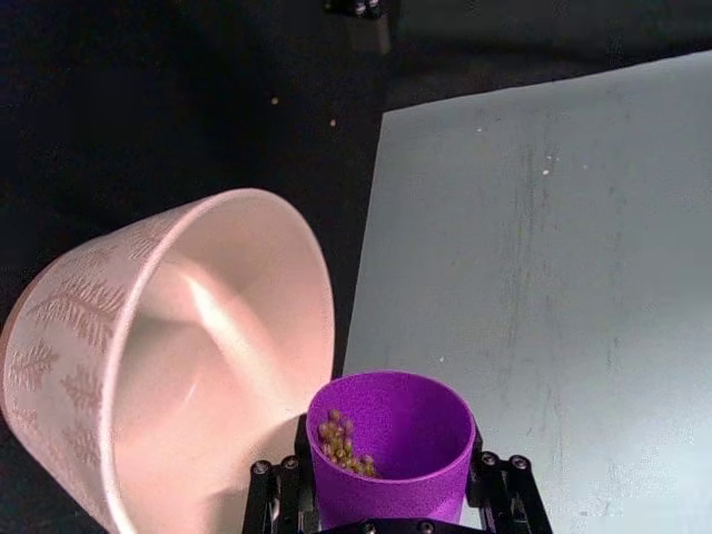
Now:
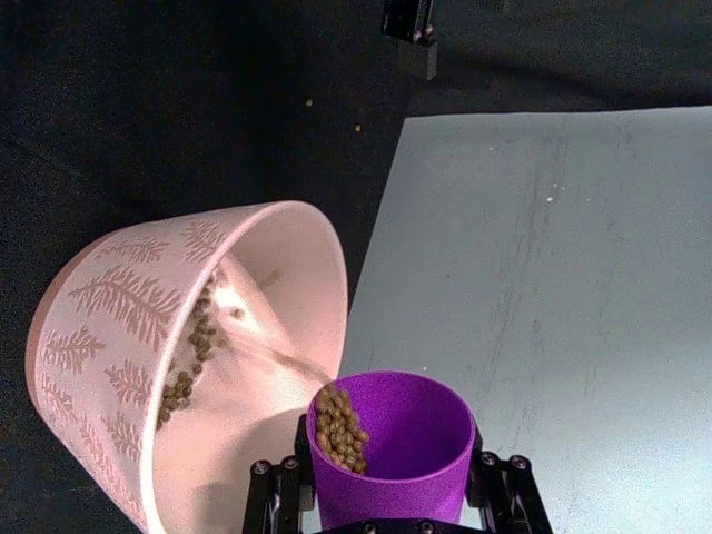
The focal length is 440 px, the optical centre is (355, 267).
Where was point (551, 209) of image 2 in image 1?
[548, 182]
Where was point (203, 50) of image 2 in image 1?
[150, 56]
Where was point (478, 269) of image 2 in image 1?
[483, 252]
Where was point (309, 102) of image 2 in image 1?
[275, 100]
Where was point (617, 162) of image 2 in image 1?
[610, 125]
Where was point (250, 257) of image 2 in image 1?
[221, 259]
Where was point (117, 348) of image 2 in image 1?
[70, 357]
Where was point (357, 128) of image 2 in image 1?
[332, 123]
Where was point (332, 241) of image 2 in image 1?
[301, 230]
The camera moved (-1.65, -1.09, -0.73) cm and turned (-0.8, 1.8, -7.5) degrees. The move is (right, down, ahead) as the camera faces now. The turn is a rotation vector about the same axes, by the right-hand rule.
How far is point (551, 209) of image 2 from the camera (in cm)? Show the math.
In image 1: (548, 182)
Lens distortion: small
Without the rotation = (548, 182) rotated by (0.8, -1.8, 7.5) degrees = (542, 202)
Shift in x = 542 - 551 = -9 px, too small to triangulate
Depth: about 73.1 cm
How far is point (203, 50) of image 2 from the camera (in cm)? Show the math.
In image 1: (150, 56)
Lens distortion: small
Without the rotation = (150, 56) rotated by (0.8, -1.8, 7.5) degrees = (162, 19)
Shift in x = 162 - 203 = -41 px
Pixels from centre = 162 - 355 = -193 px
Depth = (focal length * move right - pixels from centre * move ahead) / shift = (440 * (-1.65) - (-193) * (-0.73)) / (-41) = (-726 - 140.89) / (-41) = -866.89 / (-41) = 21.1 cm
